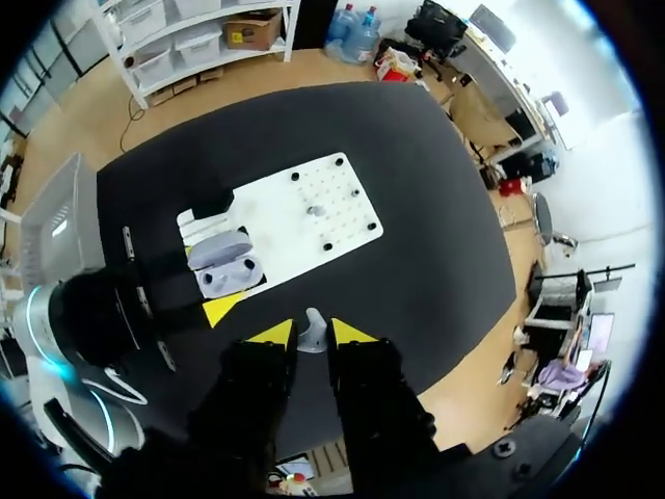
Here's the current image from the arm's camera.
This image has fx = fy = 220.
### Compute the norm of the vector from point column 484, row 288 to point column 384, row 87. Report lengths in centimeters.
53 cm

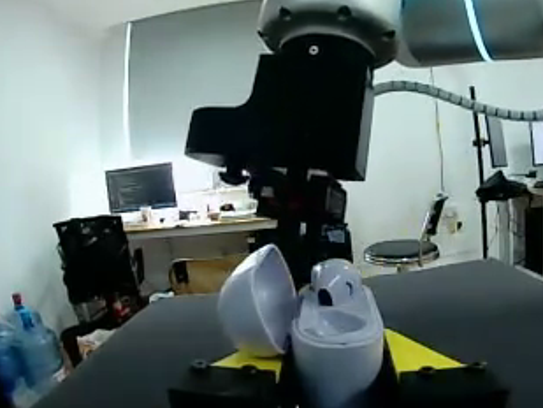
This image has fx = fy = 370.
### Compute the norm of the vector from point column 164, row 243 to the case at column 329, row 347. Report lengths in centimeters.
277 cm

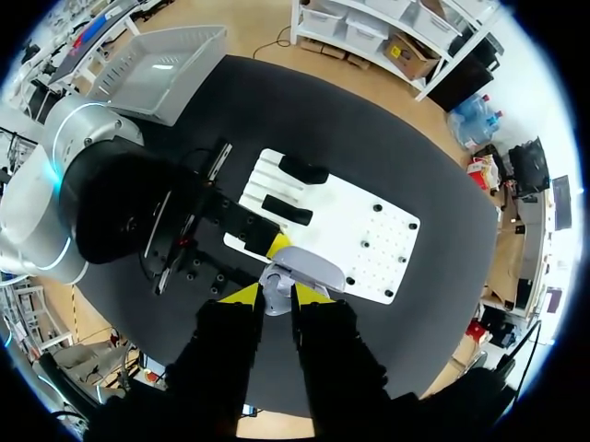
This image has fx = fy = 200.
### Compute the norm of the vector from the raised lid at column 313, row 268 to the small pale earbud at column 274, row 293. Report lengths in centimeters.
3 cm

